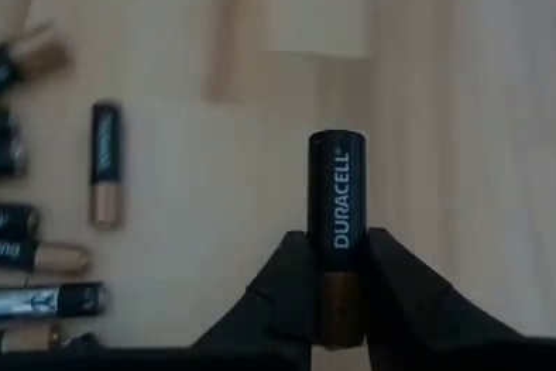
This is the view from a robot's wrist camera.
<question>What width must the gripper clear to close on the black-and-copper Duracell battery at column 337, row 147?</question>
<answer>Approximately 0.012 metres.</answer>
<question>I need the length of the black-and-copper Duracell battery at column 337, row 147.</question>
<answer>Approximately 0.045 metres.</answer>
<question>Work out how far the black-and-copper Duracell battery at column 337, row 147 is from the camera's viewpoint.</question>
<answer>Approximately 0.101 metres.</answer>
